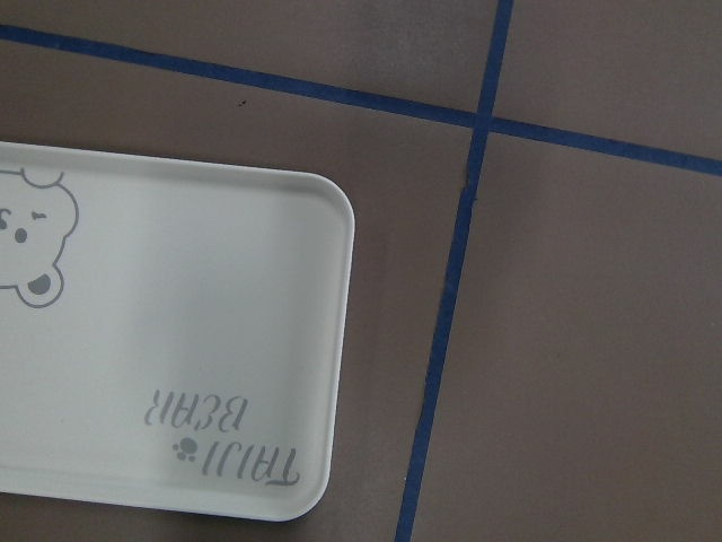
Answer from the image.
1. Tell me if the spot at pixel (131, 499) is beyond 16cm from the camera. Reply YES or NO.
YES
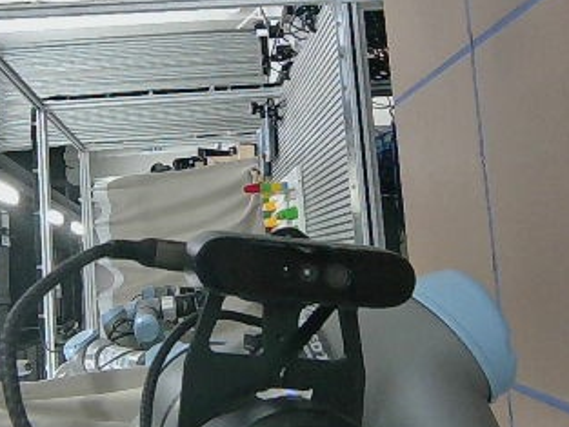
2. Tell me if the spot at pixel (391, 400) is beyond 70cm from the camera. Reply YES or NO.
NO
